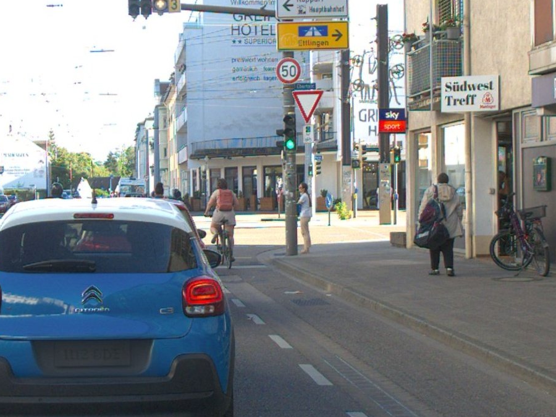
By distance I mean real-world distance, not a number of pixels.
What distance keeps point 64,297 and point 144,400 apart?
2.30ft

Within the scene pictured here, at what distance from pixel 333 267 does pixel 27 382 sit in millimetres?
13234

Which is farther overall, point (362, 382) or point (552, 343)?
point (552, 343)

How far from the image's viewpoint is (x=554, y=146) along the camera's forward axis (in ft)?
52.4

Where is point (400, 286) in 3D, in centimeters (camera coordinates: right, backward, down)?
(178, -1484, 110)

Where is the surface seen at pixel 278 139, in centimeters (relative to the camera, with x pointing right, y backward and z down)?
(2, -7466, -488)

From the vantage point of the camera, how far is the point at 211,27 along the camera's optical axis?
73.6 m

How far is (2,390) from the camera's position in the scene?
535cm

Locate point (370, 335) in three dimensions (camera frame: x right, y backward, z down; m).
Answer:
(1.00, -10.91, 1.31)

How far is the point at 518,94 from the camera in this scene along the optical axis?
17.2 metres

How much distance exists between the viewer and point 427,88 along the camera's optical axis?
67.0 ft

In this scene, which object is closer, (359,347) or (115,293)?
(115,293)

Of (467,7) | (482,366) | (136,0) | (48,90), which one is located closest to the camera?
(482,366)

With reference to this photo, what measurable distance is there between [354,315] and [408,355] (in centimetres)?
308

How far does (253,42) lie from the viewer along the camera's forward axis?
244ft

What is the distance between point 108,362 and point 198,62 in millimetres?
69409

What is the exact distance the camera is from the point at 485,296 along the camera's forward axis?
13198 millimetres

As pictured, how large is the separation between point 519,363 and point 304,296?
6840mm

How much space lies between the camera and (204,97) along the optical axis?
73.8 metres

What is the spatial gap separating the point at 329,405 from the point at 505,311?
479 centimetres

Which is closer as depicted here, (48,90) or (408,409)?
(408,409)

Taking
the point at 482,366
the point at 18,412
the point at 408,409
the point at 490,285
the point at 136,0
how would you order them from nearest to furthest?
the point at 18,412
the point at 408,409
the point at 482,366
the point at 490,285
the point at 136,0

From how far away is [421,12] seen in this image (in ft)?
73.8
